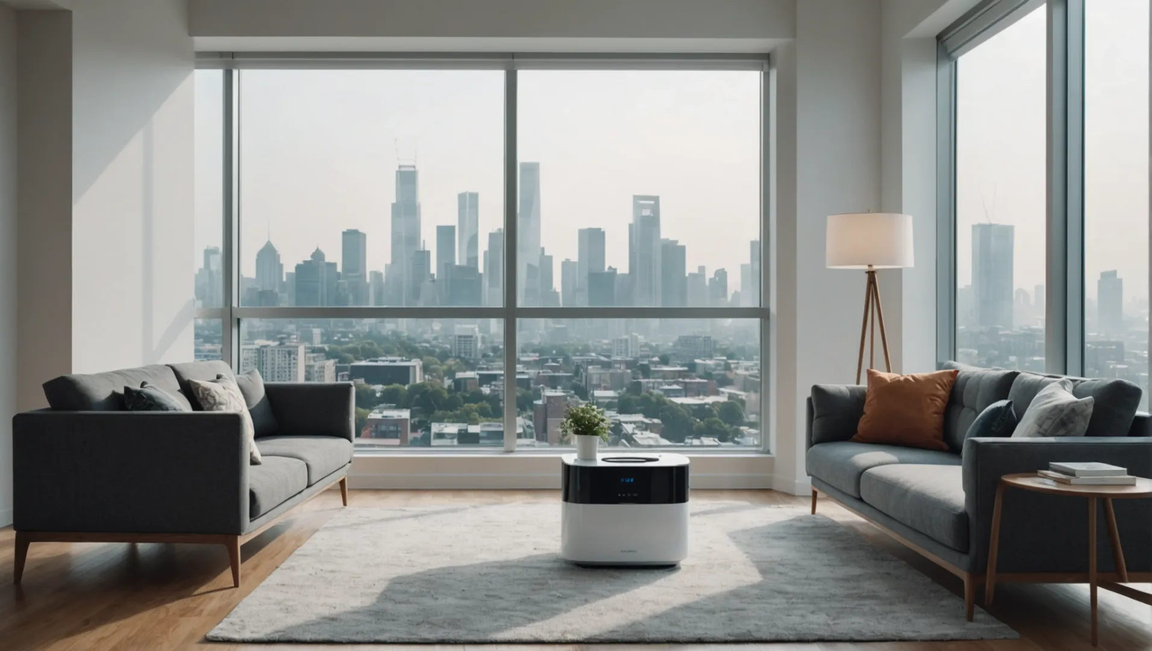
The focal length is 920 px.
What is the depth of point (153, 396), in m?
3.855
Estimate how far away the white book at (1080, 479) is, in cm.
303.1
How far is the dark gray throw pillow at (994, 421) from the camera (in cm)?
389.8
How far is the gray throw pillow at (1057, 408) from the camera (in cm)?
350.0
